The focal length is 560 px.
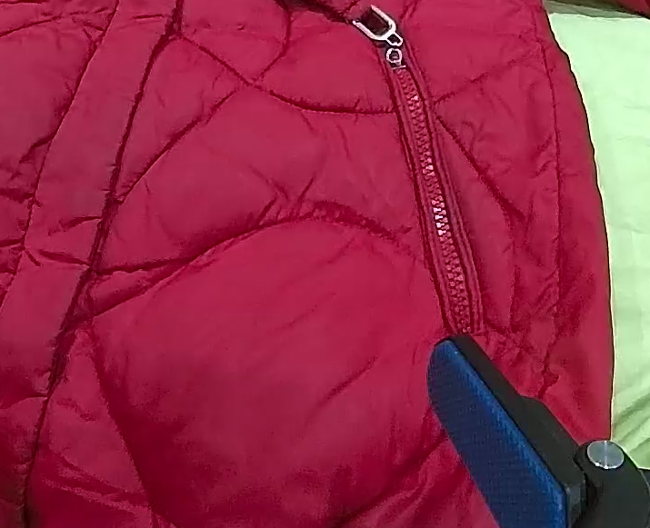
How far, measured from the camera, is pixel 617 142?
0.881ft

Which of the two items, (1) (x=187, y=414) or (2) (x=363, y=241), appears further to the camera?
(2) (x=363, y=241)

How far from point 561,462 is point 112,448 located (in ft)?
0.54

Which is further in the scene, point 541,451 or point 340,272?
point 340,272

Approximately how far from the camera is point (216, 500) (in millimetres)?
173

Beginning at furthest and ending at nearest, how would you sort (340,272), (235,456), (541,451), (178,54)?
(178,54)
(340,272)
(235,456)
(541,451)

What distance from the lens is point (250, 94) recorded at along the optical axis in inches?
9.45

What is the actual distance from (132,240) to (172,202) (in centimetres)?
2.3

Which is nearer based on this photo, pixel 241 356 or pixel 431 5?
pixel 241 356

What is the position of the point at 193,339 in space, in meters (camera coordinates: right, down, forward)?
(-0.046, 0.027, 0.193)

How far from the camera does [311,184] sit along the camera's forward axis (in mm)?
222

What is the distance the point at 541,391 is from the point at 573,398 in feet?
0.04

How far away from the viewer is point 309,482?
17.2 centimetres

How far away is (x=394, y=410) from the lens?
0.18 m

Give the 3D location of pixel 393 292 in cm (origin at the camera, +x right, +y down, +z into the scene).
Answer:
(2.5, 1.1, 20.4)

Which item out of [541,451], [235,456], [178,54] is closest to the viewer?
[541,451]

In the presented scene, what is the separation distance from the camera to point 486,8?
267 millimetres

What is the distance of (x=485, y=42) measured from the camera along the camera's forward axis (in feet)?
0.84

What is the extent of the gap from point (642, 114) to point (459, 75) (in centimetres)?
12.5

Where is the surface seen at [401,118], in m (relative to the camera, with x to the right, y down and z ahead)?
(0.035, -0.061, 0.236)

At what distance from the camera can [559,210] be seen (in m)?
0.20

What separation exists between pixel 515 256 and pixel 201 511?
143mm

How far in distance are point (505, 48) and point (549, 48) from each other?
0.083ft
